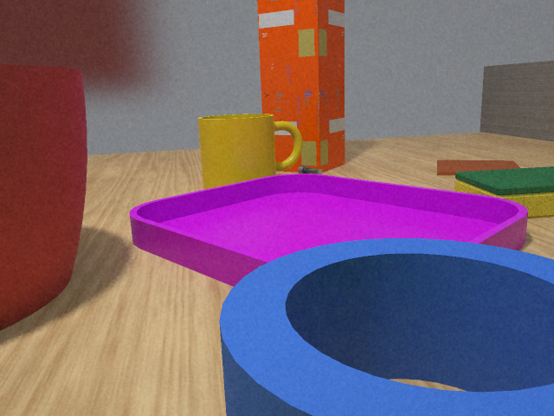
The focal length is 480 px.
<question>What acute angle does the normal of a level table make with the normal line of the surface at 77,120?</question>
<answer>86°</answer>
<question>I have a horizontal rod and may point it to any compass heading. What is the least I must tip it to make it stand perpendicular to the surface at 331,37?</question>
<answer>0°</answer>
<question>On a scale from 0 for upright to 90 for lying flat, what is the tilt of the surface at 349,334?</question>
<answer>0°</answer>
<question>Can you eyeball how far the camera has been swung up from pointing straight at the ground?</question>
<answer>76°</answer>
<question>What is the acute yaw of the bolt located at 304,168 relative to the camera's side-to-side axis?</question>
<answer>47°</answer>
